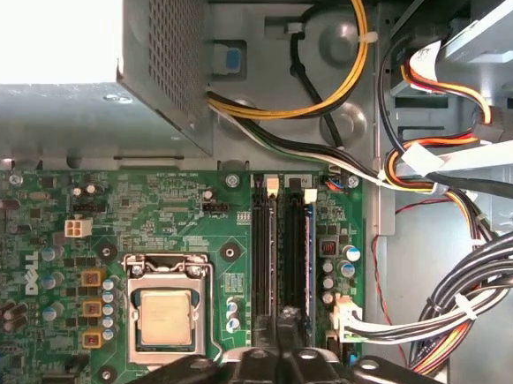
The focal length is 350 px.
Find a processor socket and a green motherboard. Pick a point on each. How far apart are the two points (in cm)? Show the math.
Processor socket: pixel (165, 316), depth: about 20.5 cm
Green motherboard: pixel (185, 225), depth: about 21.1 cm
Offset in the image plane: about 5.4 cm
Depth offset = 21.1 - 20.5 = 0.6 cm
Total distance = sqrt(offset in the image plane^2 + depth offset^2) = sqrt(5.4^2 + 0.6^2) = 5.4 cm
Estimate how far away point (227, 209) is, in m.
0.210
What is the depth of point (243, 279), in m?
0.210
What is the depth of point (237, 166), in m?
0.220
